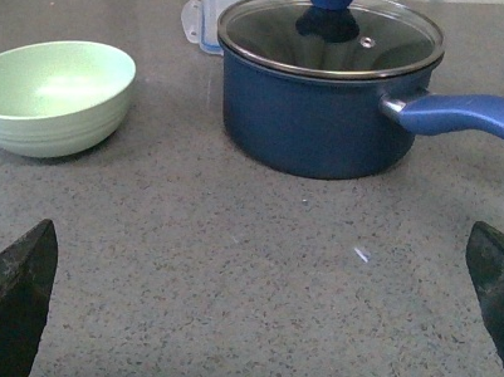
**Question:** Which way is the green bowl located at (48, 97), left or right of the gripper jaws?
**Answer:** left

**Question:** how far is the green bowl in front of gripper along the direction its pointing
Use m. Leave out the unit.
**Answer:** 0.31

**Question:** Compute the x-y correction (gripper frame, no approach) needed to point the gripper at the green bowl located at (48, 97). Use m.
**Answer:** left 0.15 and down 0.13

